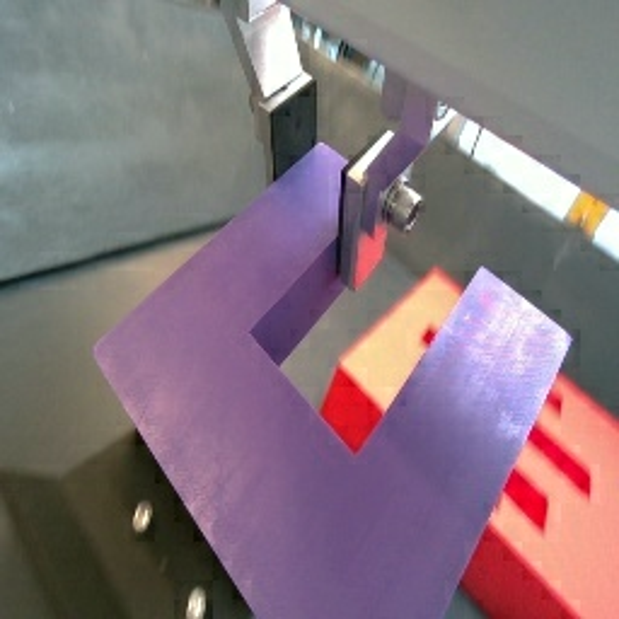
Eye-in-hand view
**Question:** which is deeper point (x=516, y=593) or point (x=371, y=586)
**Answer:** point (x=516, y=593)

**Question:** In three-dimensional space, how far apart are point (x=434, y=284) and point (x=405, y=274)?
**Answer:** roughly 113mm

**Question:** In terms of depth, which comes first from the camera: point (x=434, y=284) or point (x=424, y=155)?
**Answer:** point (x=434, y=284)

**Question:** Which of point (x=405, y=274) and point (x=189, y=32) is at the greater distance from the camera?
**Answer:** point (x=405, y=274)

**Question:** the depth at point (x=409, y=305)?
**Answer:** roughly 395mm

